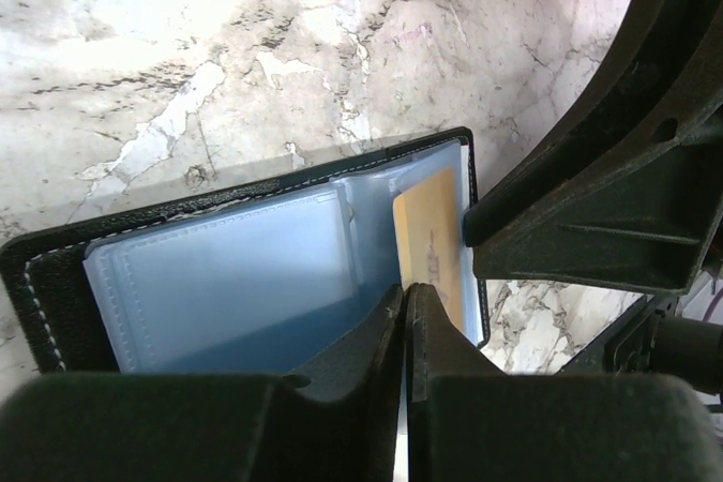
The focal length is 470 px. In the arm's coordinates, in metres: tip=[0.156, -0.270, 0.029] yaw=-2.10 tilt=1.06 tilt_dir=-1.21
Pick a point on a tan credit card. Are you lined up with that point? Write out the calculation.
Tan credit card: at (427, 223)
Going straight down, the gripper lands at: (360, 281)
Error right in the picture ≈ 0.019 m
Error up in the picture ≈ 0.021 m
Picture right, in the arm's axes = (cos(yaw), sin(yaw)) = (cos(-2.10), sin(-2.10)) = (-0.505, -0.863)
Picture up, in the arm's axes = (-sin(yaw), cos(yaw)) = (0.863, -0.505)
Move = error right × picture right + error up × picture up = 0.019 × (-0.505, -0.863) + 0.021 × (0.863, -0.505) = (0.009, -0.027) m
Goal = tip + move = (0.156, -0.270) + (0.009, -0.027) = (0.165, -0.297) m
Length of the move = √(0.009² + (-0.027)²) = 0.028 m
Lined up (within 0.02 m)? 0.028 ≥ 0.02, so no
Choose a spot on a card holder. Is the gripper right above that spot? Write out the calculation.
Card holder: at (61, 303)
Going straight down, the gripper lands at: (360, 281)
Error right in the picture ≈ -0.085 m
Error up in the picture ≈ 0.011 m (measured in the arm's xy plane; from this camera angle, the point appears below the landing spot)
Picture right, in the arm's axes = (cos(yaw), sin(yaw)) = (cos(-2.10), sin(-2.10)) = (-0.505, -0.863)
Picture up, in the arm's axes = (-sin(yaw), cos(yaw)) = (0.863, -0.505)
Move = error right × picture right + error up × picture up = -0.085 × (-0.505, -0.863) + 0.011 × (0.863, -0.505) = (0.052, 0.068) m
Goal = tip + move = (0.156, -0.270) + (0.052, 0.068) = (0.208, -0.202) m
Length of the move = √(0.052² + 0.068²) = 0.086 m
Lined up (within 0.02 m)? 0.086 ≥ 0.02, so no
